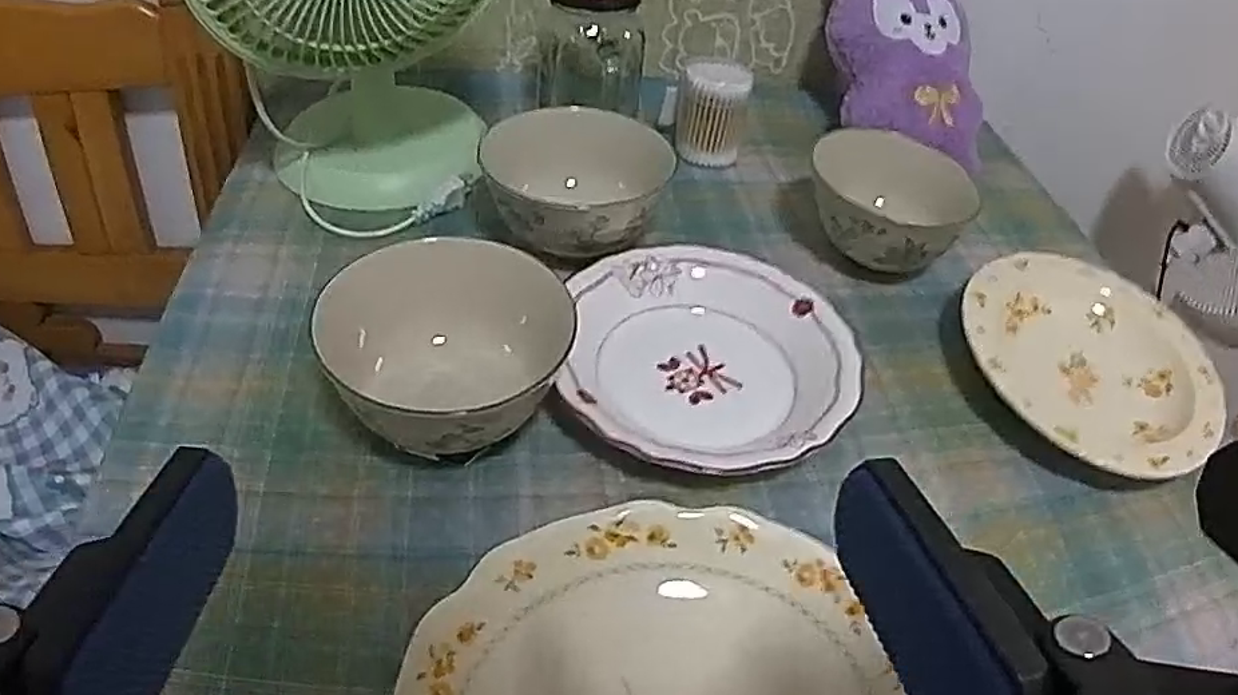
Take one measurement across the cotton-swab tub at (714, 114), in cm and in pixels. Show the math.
Actual size ≈ 8.7 cm
Opposite edges: (700, 166), (721, 60)
Apparent size = √((721 − 700)² + (166 − 60)²) = 108 px
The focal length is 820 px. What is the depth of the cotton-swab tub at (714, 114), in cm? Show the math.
Depth = focal length × actual size ÷ apparent size = 820 × 8.7 ÷ 108 = 66.1 cm
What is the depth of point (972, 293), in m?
0.476
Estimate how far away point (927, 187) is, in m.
0.551
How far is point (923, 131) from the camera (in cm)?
62.1
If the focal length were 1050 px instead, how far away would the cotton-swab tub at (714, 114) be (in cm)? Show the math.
Depth = focal length × actual size ÷ apparent size = 1050 × 8.7 ÷ 108 = 84.6 cm
